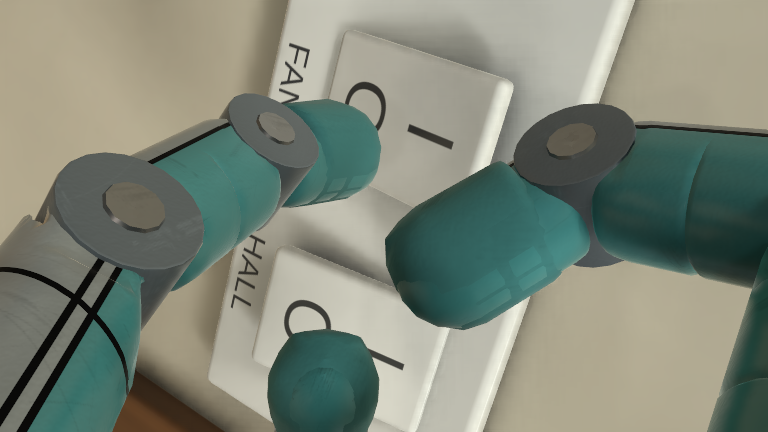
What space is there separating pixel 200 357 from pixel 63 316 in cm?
18.5

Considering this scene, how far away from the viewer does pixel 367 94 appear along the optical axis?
0.181 meters

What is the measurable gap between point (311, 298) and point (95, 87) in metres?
0.126

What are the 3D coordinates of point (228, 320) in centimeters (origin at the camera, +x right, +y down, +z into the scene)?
(-4.8, 3.2, 22.1)

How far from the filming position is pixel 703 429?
162 mm

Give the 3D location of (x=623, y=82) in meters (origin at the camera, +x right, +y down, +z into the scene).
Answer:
(0.055, -0.030, 0.163)

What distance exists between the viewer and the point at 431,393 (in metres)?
0.187

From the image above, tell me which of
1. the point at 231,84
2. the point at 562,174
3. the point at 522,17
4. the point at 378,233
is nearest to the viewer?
the point at 562,174

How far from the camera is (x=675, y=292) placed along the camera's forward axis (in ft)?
0.532

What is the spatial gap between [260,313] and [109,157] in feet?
0.442

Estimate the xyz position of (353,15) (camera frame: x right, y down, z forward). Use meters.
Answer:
(-0.008, -0.052, 0.186)

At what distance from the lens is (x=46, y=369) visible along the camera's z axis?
6.2cm

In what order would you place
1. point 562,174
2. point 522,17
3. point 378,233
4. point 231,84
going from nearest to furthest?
point 562,174, point 522,17, point 378,233, point 231,84

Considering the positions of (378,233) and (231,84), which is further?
(231,84)

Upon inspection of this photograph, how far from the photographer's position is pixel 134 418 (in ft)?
0.811

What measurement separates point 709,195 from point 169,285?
2.44 inches

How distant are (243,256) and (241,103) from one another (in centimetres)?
11.1

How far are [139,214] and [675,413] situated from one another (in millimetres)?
135

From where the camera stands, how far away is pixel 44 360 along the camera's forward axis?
0.205 feet

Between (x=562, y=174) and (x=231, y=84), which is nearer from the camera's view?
(x=562, y=174)

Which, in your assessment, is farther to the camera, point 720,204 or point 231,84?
point 231,84

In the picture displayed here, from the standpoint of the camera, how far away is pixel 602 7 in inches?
6.05

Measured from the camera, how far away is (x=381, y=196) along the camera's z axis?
0.188 meters
